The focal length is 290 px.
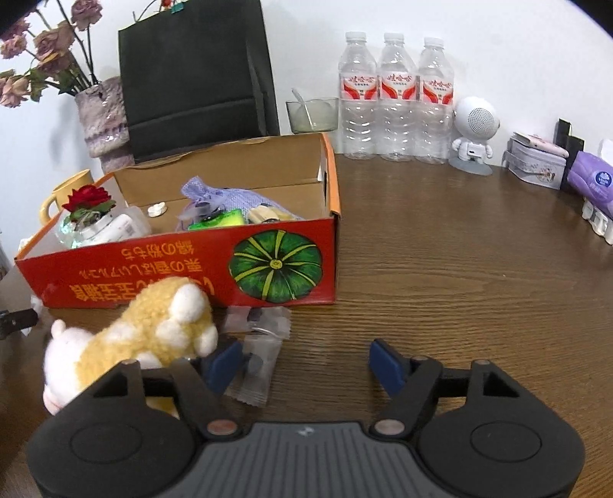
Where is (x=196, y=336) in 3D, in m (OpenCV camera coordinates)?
(-0.056, 0.031, 0.135)

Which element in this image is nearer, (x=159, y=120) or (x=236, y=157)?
(x=236, y=157)

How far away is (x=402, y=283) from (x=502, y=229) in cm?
16.5

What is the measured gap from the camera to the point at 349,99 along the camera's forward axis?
0.380m

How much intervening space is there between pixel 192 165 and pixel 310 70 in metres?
0.265

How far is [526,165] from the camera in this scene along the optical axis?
13.99 inches

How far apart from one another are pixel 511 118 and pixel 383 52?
273 mm

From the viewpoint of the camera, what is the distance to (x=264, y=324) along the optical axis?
0.181m

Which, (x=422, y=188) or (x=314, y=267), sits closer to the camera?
(x=314, y=267)

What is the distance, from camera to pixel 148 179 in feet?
1.173

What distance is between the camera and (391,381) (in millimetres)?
102

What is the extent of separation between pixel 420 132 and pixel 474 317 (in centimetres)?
35.8

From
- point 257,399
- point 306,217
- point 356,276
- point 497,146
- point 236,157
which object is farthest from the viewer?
point 497,146

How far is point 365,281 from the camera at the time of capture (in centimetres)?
21.8

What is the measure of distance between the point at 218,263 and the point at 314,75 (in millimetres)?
416

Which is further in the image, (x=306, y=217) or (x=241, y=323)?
(x=306, y=217)

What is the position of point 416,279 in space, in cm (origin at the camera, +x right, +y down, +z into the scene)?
(8.6, 0.2, 21.6)

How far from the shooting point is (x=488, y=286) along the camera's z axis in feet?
0.657

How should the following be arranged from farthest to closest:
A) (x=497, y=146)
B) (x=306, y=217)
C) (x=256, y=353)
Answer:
1. (x=497, y=146)
2. (x=306, y=217)
3. (x=256, y=353)

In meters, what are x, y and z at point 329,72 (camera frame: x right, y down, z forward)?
(0.037, -0.350, 0.398)

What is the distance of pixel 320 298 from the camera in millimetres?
195

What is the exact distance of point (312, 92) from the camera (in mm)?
427

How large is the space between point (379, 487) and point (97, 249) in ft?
0.702
